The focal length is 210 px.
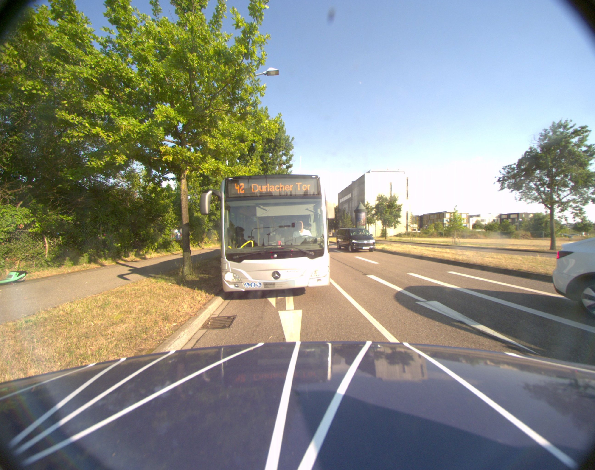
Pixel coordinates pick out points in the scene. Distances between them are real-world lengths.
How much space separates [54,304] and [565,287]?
33.6ft

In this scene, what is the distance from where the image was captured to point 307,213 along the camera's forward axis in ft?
16.1

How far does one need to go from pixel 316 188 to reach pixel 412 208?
8511 centimetres

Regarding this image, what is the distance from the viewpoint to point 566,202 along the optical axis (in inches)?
695

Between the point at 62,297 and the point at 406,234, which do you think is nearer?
the point at 62,297

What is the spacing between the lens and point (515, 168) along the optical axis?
63.3 feet

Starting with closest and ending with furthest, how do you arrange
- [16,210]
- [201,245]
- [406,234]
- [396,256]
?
1. [16,210]
2. [396,256]
3. [201,245]
4. [406,234]

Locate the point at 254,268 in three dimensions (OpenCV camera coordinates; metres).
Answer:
(-0.94, 0.68, 4.48)

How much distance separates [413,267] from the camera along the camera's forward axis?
373 inches

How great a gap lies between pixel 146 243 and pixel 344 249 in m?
15.6

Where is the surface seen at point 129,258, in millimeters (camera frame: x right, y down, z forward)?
(-8809, 1073, 10850)

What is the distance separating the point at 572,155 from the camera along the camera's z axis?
51.8ft

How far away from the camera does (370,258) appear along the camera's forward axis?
13.4 metres

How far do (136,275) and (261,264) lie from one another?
6.23m

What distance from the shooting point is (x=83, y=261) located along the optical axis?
8377mm

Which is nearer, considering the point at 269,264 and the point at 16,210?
the point at 269,264

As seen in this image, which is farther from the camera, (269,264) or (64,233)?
(64,233)

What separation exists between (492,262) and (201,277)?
484 inches

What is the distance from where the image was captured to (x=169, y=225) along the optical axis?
46.0ft

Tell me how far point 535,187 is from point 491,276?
63.8 ft

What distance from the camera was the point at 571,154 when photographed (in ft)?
51.7

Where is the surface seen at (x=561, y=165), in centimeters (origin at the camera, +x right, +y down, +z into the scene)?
(2047, -560, 1626)

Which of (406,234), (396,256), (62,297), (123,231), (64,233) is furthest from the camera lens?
(406,234)
